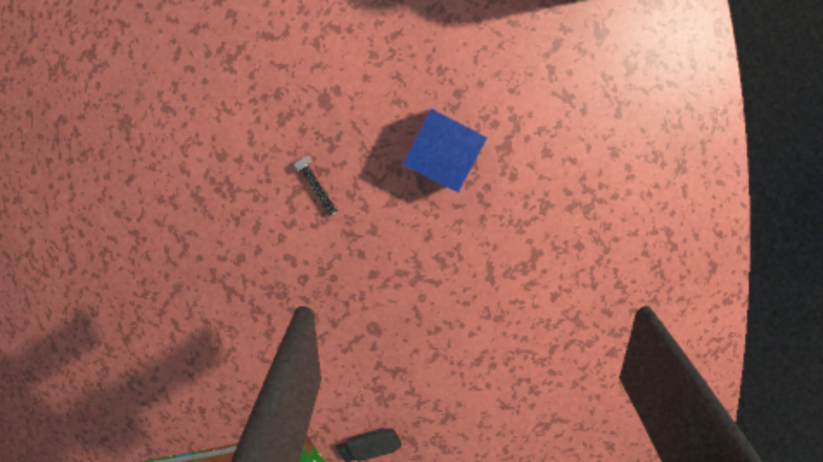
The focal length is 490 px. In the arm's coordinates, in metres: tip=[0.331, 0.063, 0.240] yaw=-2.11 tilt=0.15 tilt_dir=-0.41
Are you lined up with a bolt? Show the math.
Bolt: at (315, 184)
Going straight down, the gripper lands at: (450, 200)
Error right in the picture: about -0.070 m
Error up in the picture: about 0.008 m
Picture right, in the arm's axes = (cos(yaw), sin(yaw)) = (cos(-2.11), sin(-2.11)) = (-0.513, -0.858)
Picture up, in the arm's axes = (-sin(yaw), cos(yaw)) = (0.858, -0.513)
Move = error right * picture right + error up * picture up = -0.070 * (-0.513, -0.858) + 0.008 * (0.858, -0.513) = (0.043, 0.056) m
New position = tip + move = (0.331, 0.063) + (0.043, 0.056) = (0.374, 0.119) m
Distance to move = sqrt(0.043^2 + 0.056^2) = 0.071 m
Lined up (within 0.02 m)? 0.071 >= 0.02, so no
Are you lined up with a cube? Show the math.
Cube: at (445, 151)
Going straight down, the gripper lands at: (450, 200)
Error right in the picture: about -0.004 m
Error up in the picture: about 0.029 m
Picture right, in the arm's axes = (cos(yaw), sin(yaw)) = (cos(-2.11), sin(-2.11)) = (-0.513, -0.858)
Picture up, in the arm's axes = (-sin(yaw), cos(yaw)) = (0.858, -0.513)
Move = error right * picture right + error up * picture up = -0.004 * (-0.513, -0.858) + 0.029 * (0.858, -0.513) = (0.027, -0.011) m
New position = tip + move = (0.331, 0.063) + (0.027, -0.011) = (0.358, 0.052) m
Distance to move = sqrt(0.027^2 + (-0.011)^2) = 0.029 m
Lined up (within 0.02 m)? 0.029 >= 0.02, so no
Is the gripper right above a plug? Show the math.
Plug: at (369, 445)
Going straight down, the gripper lands at: (450, 200)
Error right in the picture: about -0.044 m
Error up in the picture: about -0.154 m
Picture right, in the arm's axes = (cos(yaw), sin(yaw)) = (cos(-2.11), sin(-2.11)) = (-0.513, -0.858)
Picture up, in the arm's axes = (-sin(yaw), cos(yaw)) = (0.858, -0.513)
Move = error right * picture right + error up * picture up = -0.044 * (-0.513, -0.858) + (-0.154) * (0.858, -0.513) = (-0.110, 0.117) m
New position = tip + move = (0.331, 0.063) + (-0.110, 0.117) = (0.221, 0.180) m
Distance to move = sqrt((-0.110)^2 + 0.117^2) = 0.161 m
Lined up (within 0.02 m)? 0.161 >= 0.02, so no
